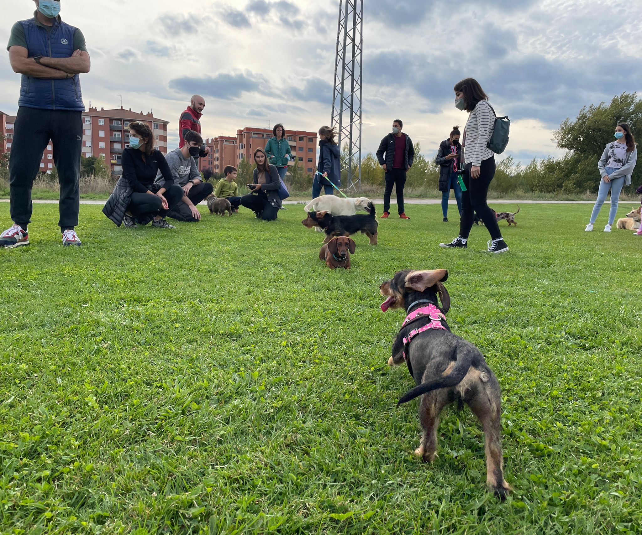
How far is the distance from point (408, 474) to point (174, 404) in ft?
3.85

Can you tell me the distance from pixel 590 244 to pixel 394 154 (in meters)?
4.99

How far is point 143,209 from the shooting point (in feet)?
24.8

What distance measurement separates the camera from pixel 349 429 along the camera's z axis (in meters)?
1.93

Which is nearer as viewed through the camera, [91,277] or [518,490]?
[518,490]

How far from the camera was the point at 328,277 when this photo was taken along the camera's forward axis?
4504 mm

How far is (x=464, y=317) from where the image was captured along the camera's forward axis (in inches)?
132

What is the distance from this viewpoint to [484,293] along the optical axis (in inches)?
158

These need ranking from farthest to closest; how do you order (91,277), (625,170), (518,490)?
1. (625,170)
2. (91,277)
3. (518,490)

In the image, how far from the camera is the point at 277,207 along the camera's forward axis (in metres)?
9.73

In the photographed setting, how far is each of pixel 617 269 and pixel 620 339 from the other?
3.00 m

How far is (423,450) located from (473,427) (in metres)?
0.40

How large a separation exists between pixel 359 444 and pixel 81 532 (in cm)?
109

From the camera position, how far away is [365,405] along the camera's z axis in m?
2.15

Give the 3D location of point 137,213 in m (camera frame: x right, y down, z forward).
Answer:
(-3.50, -1.04, 7.66)

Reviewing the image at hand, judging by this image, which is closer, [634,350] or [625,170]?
[634,350]

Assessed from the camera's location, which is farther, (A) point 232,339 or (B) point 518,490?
(A) point 232,339

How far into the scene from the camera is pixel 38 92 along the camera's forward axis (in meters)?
4.80

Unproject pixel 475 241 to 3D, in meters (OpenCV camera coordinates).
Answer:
(2.88, -0.47, 7.45)

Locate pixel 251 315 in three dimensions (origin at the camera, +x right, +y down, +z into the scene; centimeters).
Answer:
(-56, 39, 319)

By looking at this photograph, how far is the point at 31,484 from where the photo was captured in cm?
146

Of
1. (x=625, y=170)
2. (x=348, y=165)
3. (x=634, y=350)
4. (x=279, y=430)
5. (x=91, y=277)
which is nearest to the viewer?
(x=279, y=430)

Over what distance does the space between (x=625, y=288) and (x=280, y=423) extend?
4.22 metres
